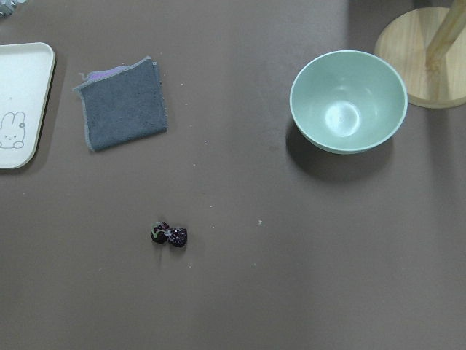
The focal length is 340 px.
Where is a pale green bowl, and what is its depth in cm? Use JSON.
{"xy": [348, 96], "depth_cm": 44.6}
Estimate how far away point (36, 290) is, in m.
0.459
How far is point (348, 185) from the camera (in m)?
0.427
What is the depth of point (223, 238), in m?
0.435
